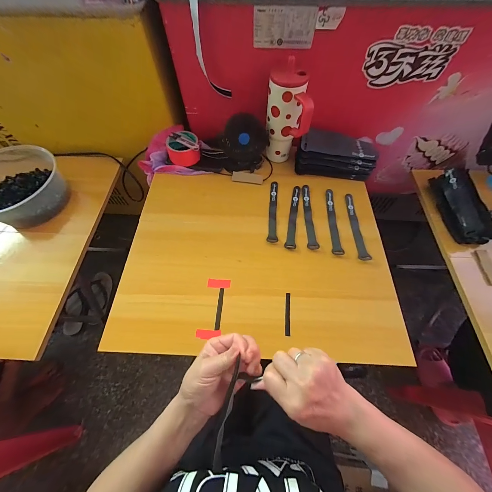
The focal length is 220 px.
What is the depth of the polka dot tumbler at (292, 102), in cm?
55.3
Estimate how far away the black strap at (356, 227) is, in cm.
53.8
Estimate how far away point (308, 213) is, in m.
0.548
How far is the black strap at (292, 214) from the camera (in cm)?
55.3
